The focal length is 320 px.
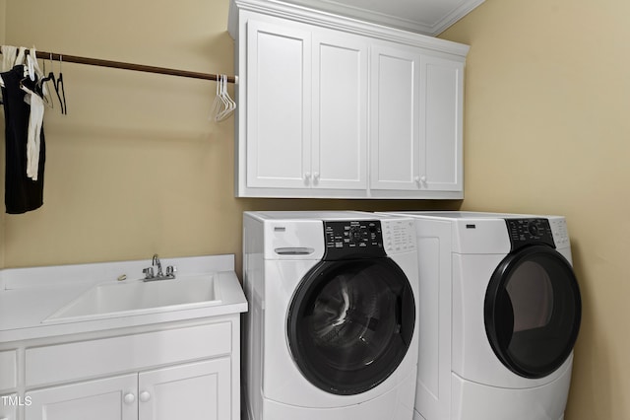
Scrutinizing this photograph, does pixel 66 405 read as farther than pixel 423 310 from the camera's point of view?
No

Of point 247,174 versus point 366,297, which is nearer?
point 366,297

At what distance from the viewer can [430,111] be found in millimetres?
2098

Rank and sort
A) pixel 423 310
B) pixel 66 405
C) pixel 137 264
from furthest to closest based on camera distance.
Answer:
pixel 137 264
pixel 423 310
pixel 66 405

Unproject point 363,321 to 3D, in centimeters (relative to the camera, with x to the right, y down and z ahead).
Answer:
(21, 48, 138)

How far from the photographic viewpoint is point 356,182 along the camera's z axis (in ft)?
6.35

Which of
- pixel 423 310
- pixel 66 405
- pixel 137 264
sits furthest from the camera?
pixel 137 264

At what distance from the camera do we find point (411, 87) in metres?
2.04

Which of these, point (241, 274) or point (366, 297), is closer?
point (366, 297)

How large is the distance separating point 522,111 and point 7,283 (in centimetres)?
290

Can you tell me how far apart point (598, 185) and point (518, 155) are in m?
0.45

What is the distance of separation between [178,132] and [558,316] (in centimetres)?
220

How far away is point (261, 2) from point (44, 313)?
1.76 metres

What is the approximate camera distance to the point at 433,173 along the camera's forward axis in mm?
2135

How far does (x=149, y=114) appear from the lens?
6.12 ft

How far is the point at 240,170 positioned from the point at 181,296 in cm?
80

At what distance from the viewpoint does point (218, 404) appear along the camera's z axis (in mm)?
1399

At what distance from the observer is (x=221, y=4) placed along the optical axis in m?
2.00

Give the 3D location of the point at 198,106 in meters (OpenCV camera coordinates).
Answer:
(-0.71, -0.62, 1.96)

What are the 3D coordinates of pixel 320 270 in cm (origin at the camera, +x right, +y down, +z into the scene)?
(2, 24, 126)

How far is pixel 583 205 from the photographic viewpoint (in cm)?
156

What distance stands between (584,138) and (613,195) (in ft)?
1.00

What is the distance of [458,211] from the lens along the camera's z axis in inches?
90.8
